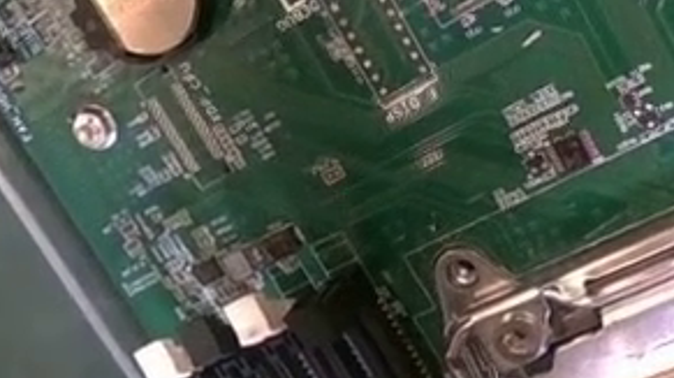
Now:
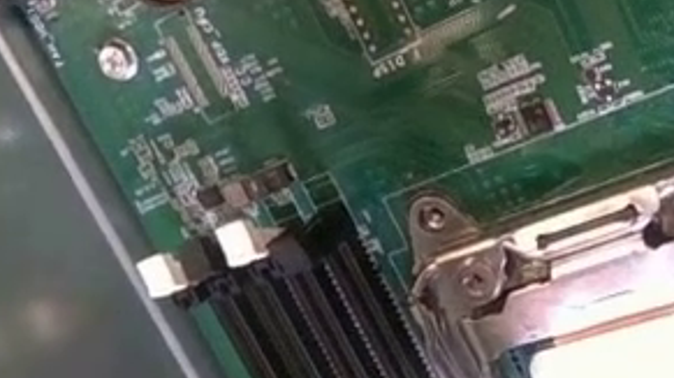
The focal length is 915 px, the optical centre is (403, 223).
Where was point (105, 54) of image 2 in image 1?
[79, 122]
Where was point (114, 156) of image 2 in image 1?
[96, 235]
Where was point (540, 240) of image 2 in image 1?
[588, 285]
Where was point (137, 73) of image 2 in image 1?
[117, 140]
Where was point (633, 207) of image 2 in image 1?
out of view
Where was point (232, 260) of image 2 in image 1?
[244, 339]
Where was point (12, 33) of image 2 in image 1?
out of view
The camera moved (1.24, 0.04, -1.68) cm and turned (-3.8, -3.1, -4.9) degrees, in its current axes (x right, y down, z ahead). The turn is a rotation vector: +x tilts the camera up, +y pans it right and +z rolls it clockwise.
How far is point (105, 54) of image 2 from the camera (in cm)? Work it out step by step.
In image 1: (79, 122)
Lens distortion: small
Without the rotation = (79, 122) rotated by (3.8, 3.1, 4.9) degrees = (143, 37)
Disparity in x = 143 - 105 = 38 px
Pixels from centre = 143 - 403 = -260 px
Depth = (focal length * move right - pixels from centre * move ahead) / disparity = (915 * 1.24 - (-260) * (-1.68)) / 38 = (1134.6 - 436.8) / 38 = 697.8 / 38 = 18.4 cm
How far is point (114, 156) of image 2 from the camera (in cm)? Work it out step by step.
In image 1: (96, 235)
Lens distortion: small
Without the rotation = (96, 235) rotated by (3.8, 3.1, 4.9) degrees = (152, 151)
Disparity in x = 152 - 114 = 38 px
Pixels from centre = 152 - 403 = -251 px
Depth = (focal length * move right - pixels from centre * move ahead) / disparity = (915 * 1.24 - (-251) * (-1.68)) / 38 = (1134.6 - 421.68) / 38 = 712.92 / 38 = 18.8 cm
